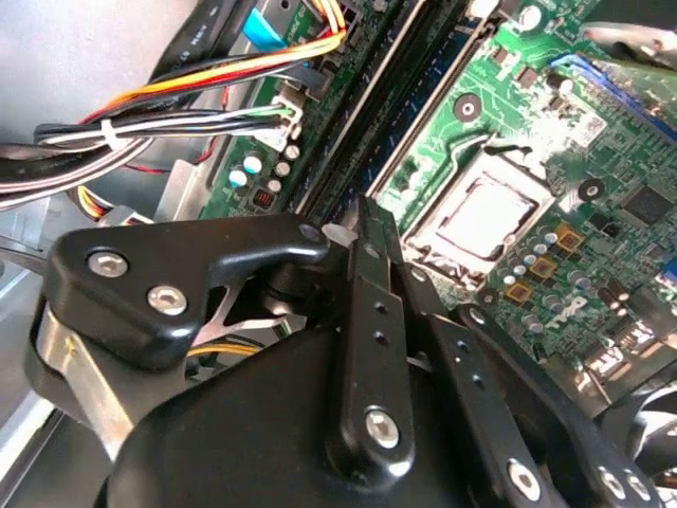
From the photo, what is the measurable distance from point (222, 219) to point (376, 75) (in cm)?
8.2

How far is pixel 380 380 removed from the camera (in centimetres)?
7.5

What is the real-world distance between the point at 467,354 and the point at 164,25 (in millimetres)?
176

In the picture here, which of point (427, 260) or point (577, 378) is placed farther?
point (577, 378)

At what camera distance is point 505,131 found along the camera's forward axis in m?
0.181

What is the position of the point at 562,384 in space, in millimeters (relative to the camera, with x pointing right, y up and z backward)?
(139, -83, -256)

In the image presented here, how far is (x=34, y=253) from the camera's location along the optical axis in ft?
0.480

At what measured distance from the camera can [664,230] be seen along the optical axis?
0.681 ft

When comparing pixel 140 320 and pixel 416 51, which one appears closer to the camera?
pixel 140 320

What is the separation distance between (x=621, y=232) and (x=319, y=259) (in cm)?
17.3

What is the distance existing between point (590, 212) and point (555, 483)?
6.09 inches

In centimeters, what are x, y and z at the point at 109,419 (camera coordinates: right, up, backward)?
(-3.7, -2.7, -6.7)

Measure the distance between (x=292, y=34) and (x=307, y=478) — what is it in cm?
15.5

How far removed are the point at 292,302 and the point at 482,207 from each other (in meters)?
0.119

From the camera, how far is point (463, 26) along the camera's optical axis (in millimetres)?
150

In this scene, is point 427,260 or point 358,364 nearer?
point 358,364

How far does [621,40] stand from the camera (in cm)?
12.6

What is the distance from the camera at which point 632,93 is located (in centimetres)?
15.5

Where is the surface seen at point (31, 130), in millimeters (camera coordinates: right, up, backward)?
(-144, 57, -195)

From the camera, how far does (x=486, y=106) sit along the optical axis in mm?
176

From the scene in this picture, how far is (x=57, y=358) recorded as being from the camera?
7.7 centimetres

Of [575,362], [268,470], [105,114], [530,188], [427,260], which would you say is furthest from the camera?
[575,362]

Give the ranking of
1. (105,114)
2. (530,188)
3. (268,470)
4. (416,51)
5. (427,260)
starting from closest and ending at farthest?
(268,470) → (105,114) → (416,51) → (530,188) → (427,260)
